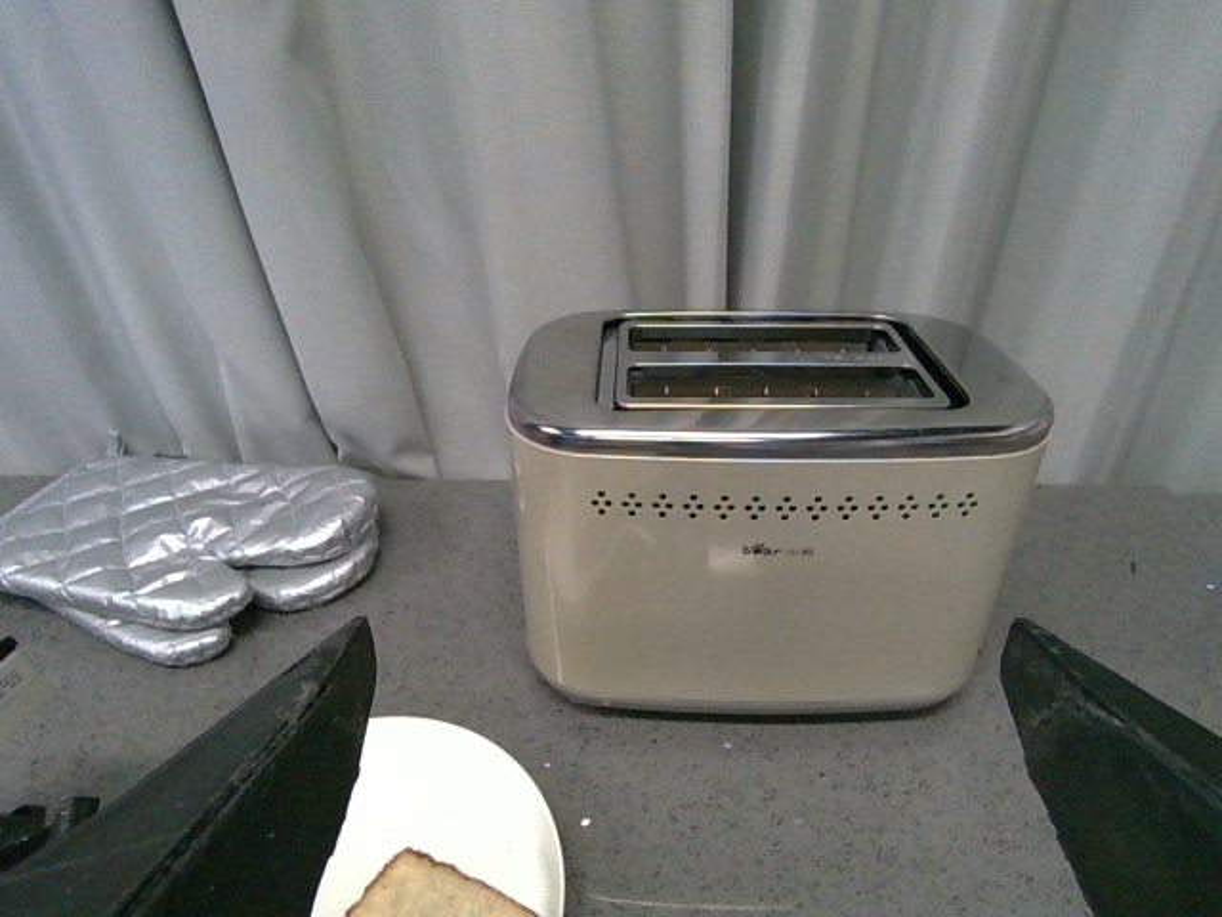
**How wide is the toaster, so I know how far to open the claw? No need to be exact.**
approximately 23 cm

